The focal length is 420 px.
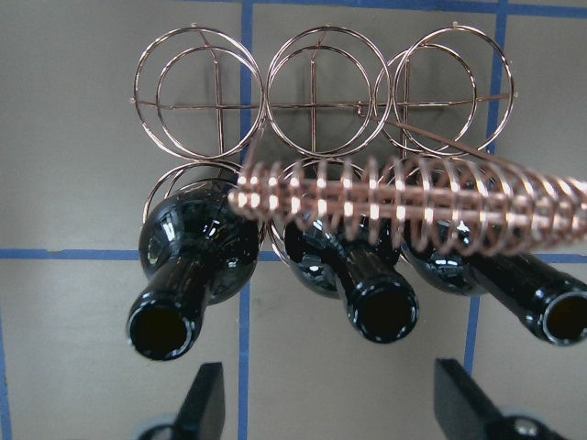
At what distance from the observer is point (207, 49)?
38.3cm

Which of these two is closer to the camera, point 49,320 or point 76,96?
point 76,96

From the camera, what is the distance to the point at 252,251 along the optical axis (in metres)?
0.253

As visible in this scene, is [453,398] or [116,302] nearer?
[453,398]

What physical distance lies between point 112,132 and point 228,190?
0.181 meters

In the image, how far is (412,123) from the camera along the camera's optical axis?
404mm

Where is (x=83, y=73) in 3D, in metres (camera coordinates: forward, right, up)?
(0.381, -0.194, 0.129)

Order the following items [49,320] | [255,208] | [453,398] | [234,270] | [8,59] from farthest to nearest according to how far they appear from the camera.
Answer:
[49,320] → [8,59] → [234,270] → [453,398] → [255,208]

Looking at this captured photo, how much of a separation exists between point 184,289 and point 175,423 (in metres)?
0.066

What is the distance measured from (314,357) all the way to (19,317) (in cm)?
29.5

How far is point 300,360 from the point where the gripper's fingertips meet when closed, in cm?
29.2

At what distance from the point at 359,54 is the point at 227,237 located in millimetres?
244

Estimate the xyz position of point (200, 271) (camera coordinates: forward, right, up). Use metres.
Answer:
(0.192, -0.045, -0.025)

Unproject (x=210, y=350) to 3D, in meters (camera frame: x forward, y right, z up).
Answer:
(0.431, -0.090, -0.136)

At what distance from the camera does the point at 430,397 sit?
1.489 ft

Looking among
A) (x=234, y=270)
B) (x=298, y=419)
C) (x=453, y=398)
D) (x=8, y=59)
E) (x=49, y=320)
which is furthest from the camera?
(x=298, y=419)

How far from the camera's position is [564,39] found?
1.309 feet

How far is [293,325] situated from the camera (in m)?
0.431

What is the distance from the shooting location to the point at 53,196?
39.7cm

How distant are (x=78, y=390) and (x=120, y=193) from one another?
20.9 cm

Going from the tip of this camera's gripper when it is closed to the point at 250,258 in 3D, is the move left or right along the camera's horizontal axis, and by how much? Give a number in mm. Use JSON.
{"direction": "left", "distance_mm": 39}

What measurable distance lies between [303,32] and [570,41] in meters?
0.258

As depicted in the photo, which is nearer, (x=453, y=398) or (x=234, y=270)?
(x=453, y=398)

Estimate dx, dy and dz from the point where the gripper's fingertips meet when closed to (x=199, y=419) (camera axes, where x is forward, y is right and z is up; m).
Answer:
(-0.047, -0.037, 0.006)

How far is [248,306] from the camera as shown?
16.75 inches

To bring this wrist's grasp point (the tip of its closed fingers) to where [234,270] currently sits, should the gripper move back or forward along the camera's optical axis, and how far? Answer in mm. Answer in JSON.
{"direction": "forward", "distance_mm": 77}

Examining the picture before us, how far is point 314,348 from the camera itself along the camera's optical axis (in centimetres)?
43.7
